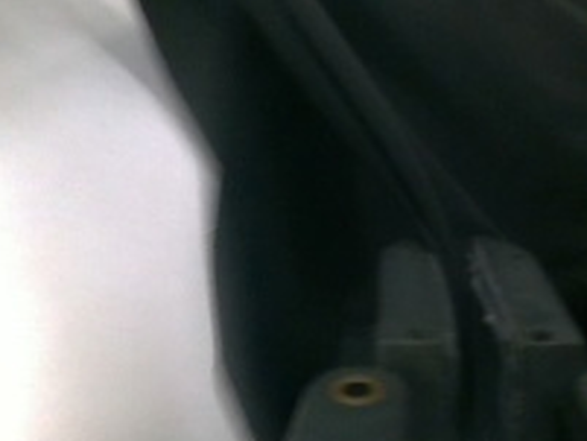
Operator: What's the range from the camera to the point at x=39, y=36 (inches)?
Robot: 9.0 in, roughly.
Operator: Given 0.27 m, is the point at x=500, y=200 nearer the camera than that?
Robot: Yes.
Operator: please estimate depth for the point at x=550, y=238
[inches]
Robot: Looks like 4.9 in.
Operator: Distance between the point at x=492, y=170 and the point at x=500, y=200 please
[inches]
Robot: It comes to 0.4 in.
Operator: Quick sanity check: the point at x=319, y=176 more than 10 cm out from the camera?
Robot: Yes.
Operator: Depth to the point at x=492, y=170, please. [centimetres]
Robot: Maybe 14.2 cm.
